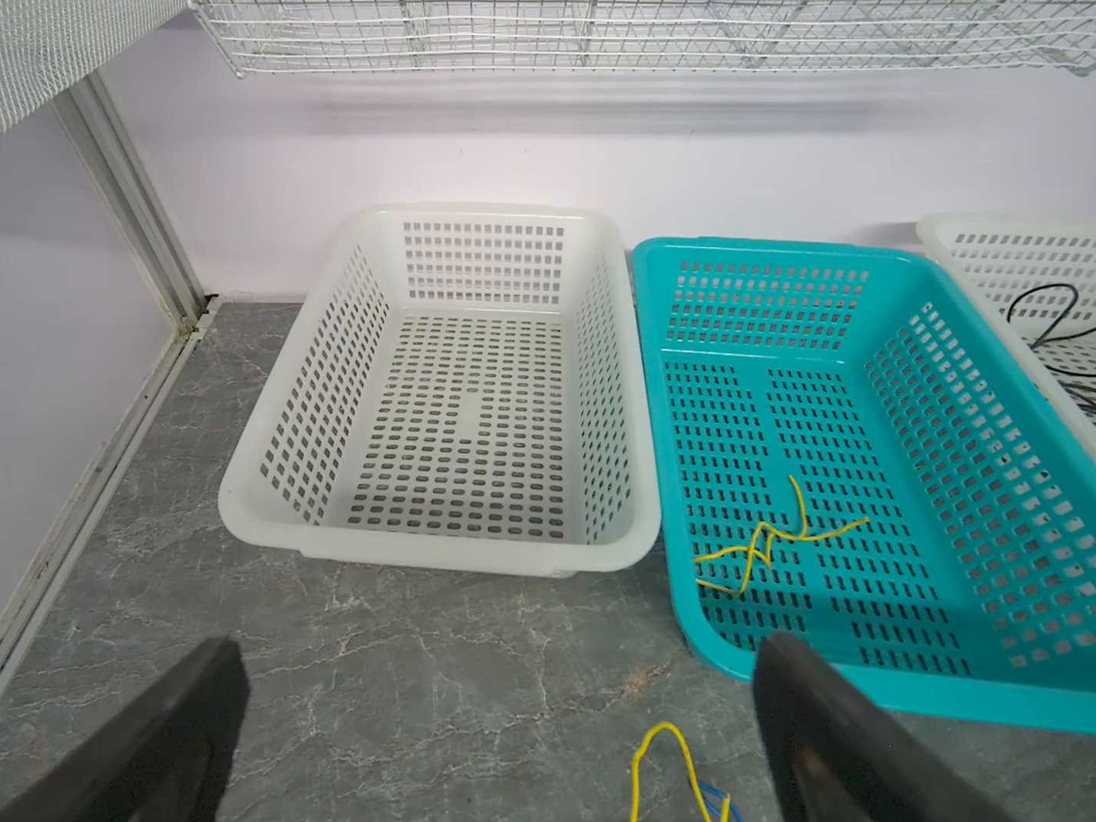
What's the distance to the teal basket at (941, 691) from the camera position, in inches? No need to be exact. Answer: ~9in
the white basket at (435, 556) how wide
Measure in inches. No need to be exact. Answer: ~11in
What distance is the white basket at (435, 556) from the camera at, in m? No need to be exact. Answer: ~0.29m
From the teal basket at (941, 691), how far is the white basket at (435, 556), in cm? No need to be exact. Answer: ~25cm
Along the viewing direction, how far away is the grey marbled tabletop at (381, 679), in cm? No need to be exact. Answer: ~34cm
